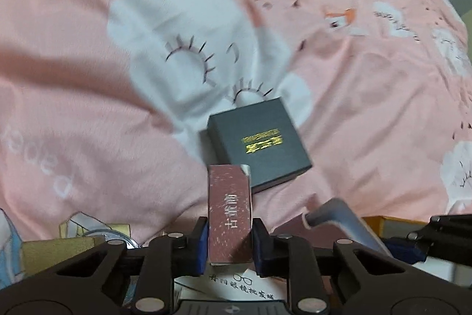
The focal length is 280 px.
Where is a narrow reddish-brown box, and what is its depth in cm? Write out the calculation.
Location: (230, 211)
Opposite edges: (208, 215), (251, 215)
Apparent size = 251 - 208 = 43 px
Actual size ≈ 2.2 cm
Distance = focal length · actual size / apparent size = 280 · 2.2 / 43 = 14.3 cm
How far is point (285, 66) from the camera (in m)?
0.294
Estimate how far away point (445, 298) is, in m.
0.049
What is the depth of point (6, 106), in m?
0.168
